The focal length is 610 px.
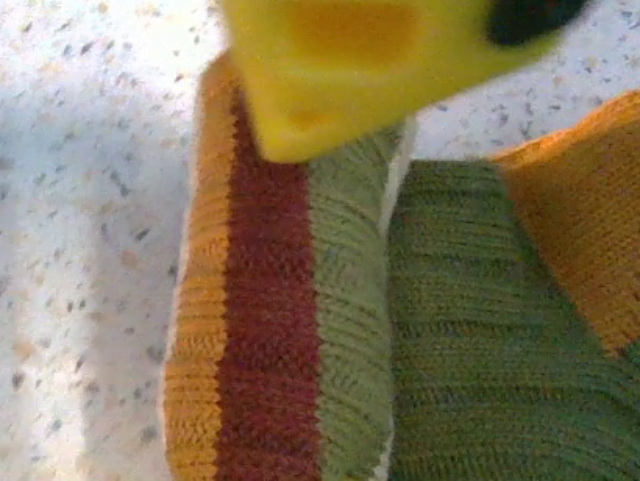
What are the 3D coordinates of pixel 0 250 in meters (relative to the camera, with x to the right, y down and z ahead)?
(-0.064, 0.002, 0.117)

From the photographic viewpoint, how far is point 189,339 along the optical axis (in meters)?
0.075

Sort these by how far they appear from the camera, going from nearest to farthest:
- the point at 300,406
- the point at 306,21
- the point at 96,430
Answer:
the point at 306,21, the point at 300,406, the point at 96,430

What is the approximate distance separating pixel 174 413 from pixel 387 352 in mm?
31

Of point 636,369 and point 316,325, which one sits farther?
point 636,369

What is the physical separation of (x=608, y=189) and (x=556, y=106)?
0.113 feet

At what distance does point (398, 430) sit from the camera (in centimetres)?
10.3

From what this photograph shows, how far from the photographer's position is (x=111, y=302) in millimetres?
115

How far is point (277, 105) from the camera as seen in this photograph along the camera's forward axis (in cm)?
6.0

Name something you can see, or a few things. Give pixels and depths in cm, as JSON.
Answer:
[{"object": "roll", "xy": [264, 334], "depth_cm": 7.2}, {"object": "olive green sock", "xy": [498, 428], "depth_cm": 10.3}]

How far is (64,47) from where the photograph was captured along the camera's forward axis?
137mm

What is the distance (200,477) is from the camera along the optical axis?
0.225ft

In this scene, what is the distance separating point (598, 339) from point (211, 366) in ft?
0.239

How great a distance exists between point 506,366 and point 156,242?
0.228 ft

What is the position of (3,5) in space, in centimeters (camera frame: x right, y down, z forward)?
(-7.3, -5.5, 14.0)

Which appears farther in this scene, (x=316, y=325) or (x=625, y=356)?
(x=625, y=356)

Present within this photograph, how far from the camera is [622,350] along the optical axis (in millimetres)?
109

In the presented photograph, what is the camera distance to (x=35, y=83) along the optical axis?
0.435 feet
